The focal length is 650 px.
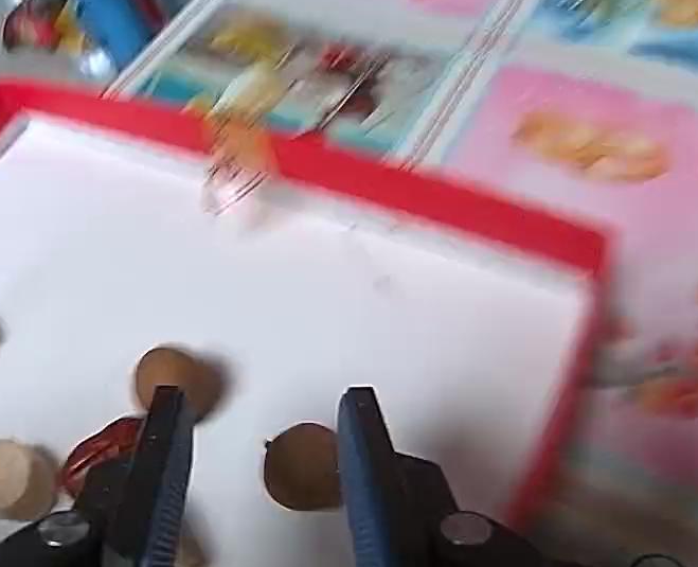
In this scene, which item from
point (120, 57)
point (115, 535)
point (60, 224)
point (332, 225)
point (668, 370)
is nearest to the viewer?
point (115, 535)

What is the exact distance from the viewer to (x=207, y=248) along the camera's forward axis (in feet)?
0.710

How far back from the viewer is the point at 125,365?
19.7cm

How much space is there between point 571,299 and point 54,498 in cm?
16.1

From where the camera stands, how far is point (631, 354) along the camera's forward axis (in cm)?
17.0

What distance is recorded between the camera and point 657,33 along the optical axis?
0.758ft

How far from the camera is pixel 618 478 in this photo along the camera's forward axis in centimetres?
15.3

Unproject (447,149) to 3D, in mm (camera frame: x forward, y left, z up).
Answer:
(226, -35, 47)

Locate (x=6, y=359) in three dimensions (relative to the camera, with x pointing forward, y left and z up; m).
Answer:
(0.207, 0.120, -0.029)

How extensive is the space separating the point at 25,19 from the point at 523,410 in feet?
7.527

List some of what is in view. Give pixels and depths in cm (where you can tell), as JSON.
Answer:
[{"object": "brown nut", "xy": [302, 464]}, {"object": "tablecloth", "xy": [695, 197], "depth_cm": 18.9}]

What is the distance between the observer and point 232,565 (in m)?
0.157

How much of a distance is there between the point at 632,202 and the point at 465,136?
66 millimetres

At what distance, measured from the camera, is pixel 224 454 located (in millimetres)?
175

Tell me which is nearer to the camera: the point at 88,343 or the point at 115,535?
the point at 115,535

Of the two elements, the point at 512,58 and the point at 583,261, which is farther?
the point at 512,58

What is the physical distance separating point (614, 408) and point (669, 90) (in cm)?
12.4

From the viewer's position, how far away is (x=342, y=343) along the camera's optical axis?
188 millimetres
